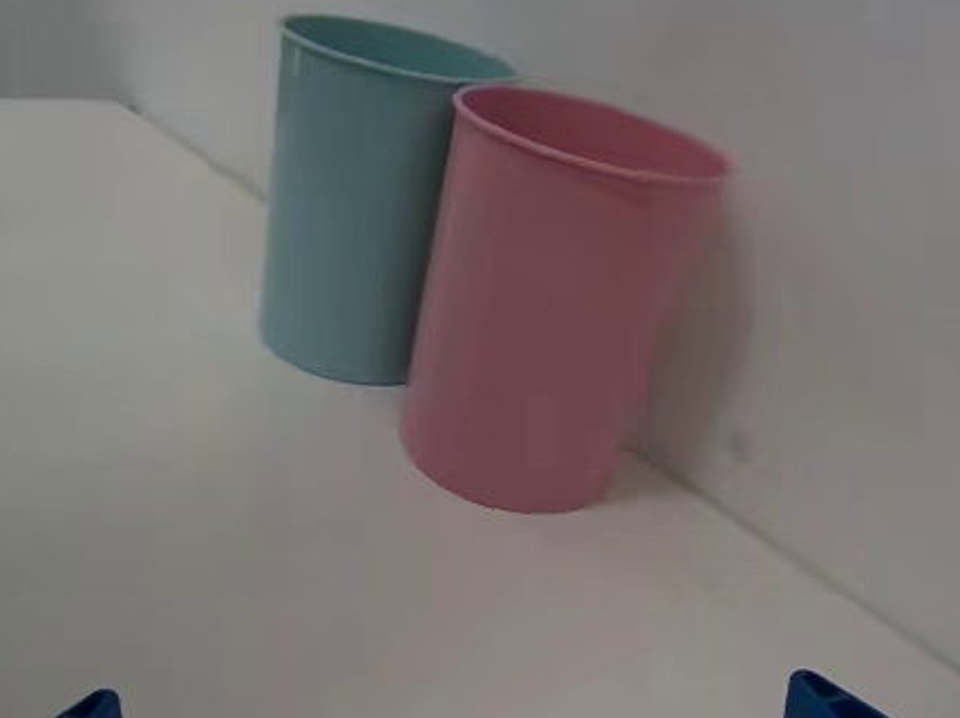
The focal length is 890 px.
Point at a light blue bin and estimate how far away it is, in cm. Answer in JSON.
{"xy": [359, 211], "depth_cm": 57.7}
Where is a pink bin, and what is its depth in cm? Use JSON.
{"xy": [556, 303], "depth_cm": 49.1}
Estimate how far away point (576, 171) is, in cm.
44.7
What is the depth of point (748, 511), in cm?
61.0
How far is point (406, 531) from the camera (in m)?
0.53
